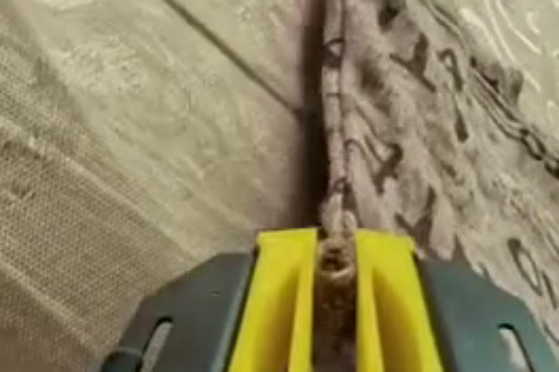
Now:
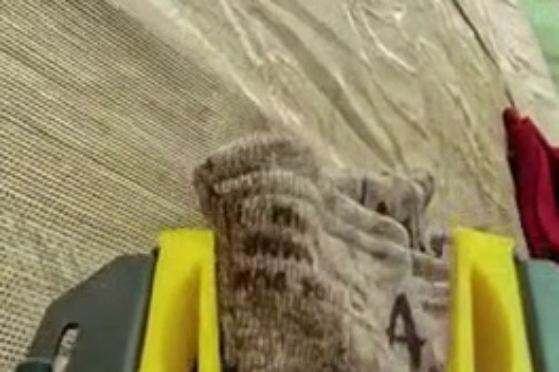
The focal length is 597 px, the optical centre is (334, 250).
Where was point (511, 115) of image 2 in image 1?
out of view
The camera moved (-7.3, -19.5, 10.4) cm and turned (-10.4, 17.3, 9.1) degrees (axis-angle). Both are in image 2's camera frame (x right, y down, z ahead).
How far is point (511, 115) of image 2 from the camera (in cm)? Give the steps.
In image 1: out of view, so can't triangulate
Depth by eye ≈ 98.6 cm
